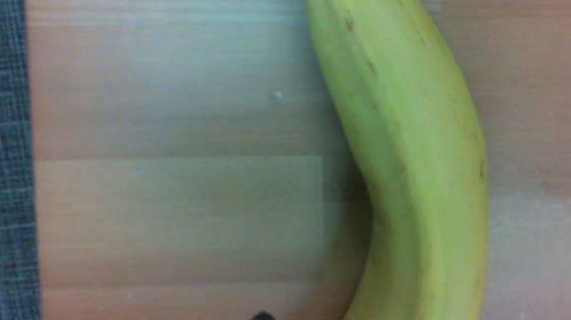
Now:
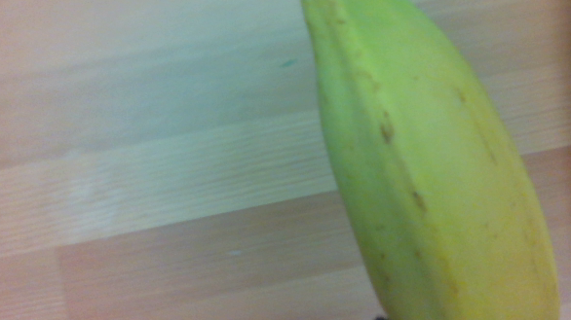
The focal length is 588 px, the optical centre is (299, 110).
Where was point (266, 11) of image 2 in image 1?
out of view
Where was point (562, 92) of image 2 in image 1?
out of view
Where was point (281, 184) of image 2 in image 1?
out of view
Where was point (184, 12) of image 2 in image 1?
out of view
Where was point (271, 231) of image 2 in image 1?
out of view
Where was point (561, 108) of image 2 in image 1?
out of view
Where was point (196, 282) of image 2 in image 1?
out of view
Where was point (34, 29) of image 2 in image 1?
out of view
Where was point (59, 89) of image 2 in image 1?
out of view
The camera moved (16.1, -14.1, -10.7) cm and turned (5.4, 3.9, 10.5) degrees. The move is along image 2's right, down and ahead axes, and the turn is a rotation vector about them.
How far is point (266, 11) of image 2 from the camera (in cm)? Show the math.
Match in image 1: out of view, so can't triangulate
Depth by eye ≈ 29.7 cm
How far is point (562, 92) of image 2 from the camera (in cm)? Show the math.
Match in image 1: out of view, so can't triangulate
Depth by eye ≈ 30.9 cm
